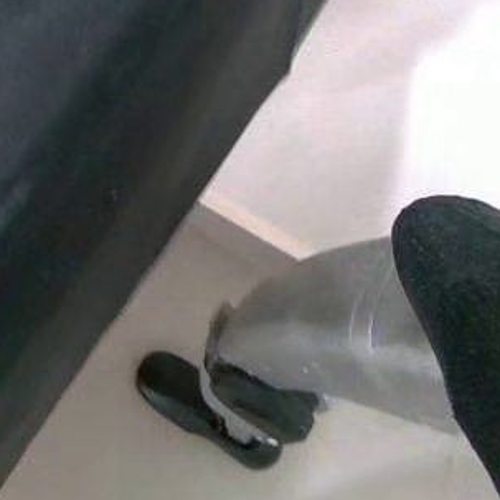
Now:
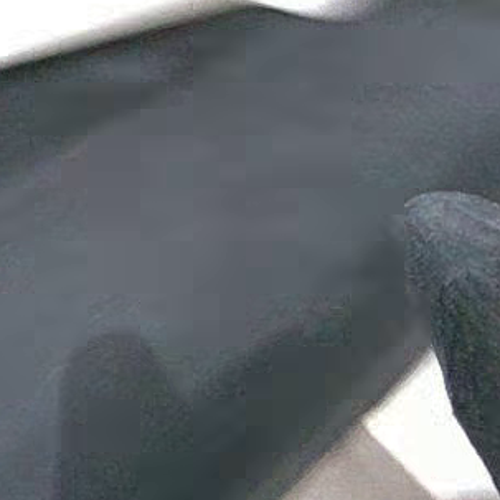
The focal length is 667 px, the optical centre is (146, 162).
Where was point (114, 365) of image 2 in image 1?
out of view
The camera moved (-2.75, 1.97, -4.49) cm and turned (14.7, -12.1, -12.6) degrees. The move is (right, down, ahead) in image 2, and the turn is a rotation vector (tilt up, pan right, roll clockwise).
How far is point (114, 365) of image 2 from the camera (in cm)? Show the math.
Match in image 1: out of view, so can't triangulate
Depth ≈ 16.2 cm
